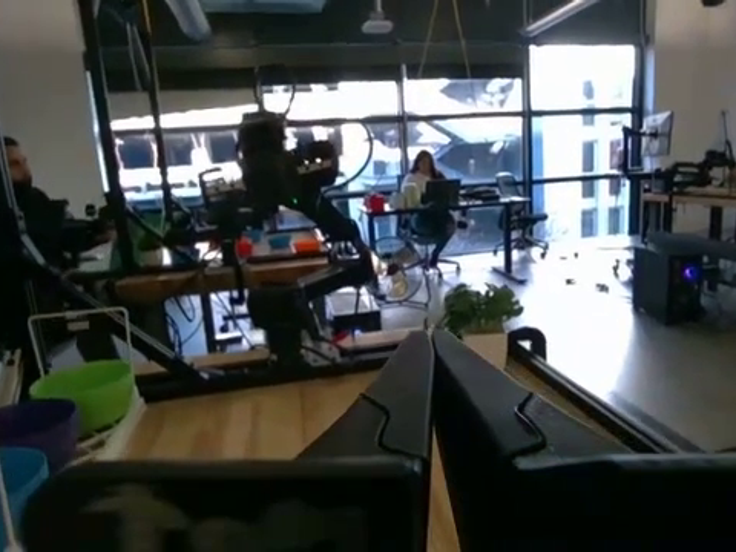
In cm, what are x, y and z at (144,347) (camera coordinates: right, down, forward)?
(-32.5, 10.4, 74.6)

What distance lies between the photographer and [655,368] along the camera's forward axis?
2640 mm

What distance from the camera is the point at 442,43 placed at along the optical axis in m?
4.708

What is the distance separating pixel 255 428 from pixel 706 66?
5.382 metres

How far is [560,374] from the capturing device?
706 mm

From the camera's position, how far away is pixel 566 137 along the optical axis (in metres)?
4.913

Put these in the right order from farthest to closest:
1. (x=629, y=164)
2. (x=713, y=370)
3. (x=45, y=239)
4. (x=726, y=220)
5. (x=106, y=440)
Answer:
(x=629, y=164) > (x=726, y=220) > (x=713, y=370) > (x=45, y=239) > (x=106, y=440)

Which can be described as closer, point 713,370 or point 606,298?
point 713,370

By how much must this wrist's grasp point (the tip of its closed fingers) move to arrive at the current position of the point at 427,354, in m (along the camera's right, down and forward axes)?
(-0.005, -0.004, -0.017)

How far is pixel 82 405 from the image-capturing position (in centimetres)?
63.9

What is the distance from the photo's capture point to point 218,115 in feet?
15.301

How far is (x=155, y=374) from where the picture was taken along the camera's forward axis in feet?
2.663

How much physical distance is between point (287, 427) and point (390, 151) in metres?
4.439

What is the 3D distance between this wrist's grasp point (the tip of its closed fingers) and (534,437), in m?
0.047

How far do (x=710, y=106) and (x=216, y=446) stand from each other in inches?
209.81

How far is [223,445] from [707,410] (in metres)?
2.349

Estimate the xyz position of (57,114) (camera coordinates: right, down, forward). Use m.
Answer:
(-2.306, -1.205, 3.801)

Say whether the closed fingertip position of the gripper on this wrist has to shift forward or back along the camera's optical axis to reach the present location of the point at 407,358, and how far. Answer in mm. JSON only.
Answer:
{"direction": "back", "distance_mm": 18}

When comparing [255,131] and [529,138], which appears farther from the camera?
[529,138]

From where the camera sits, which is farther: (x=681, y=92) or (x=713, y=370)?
(x=681, y=92)

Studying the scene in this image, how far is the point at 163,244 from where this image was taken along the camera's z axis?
1.808 metres

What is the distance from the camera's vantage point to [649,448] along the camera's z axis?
0.511 metres

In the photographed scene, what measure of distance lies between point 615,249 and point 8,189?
16.117 feet

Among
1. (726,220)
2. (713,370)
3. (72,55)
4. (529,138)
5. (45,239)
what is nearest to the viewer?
(45,239)

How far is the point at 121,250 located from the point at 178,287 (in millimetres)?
290

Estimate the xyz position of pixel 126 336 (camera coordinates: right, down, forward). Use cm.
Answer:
(-34.4, 8.6, 72.8)

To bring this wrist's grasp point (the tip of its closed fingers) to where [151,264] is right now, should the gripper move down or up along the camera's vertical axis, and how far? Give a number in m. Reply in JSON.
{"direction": "up", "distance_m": 0.060}
